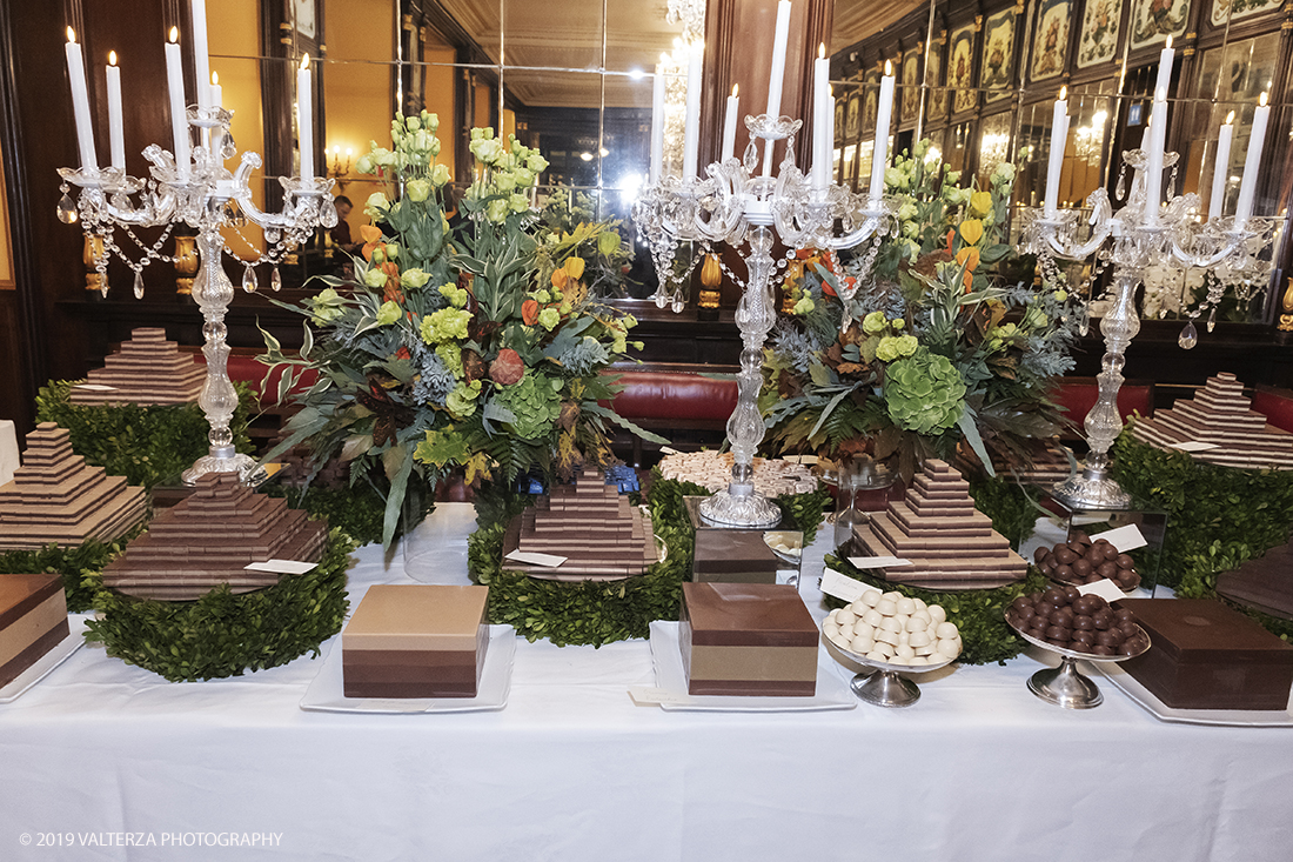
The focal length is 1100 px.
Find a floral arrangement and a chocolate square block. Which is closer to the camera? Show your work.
Floral arrangement: pixel (455, 333), depth ≈ 187.8 cm
Chocolate square block: pixel (416, 642), depth ≈ 163.7 cm
Comparison: 163.7 < 187.8
Closer to the camera: chocolate square block
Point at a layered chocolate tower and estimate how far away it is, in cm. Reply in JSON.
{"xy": [215, 542], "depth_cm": 174.1}
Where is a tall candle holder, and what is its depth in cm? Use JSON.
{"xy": [754, 227], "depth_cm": 195.3}
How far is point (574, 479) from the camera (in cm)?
194.8
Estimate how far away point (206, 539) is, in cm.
173.8
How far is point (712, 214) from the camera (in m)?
1.983
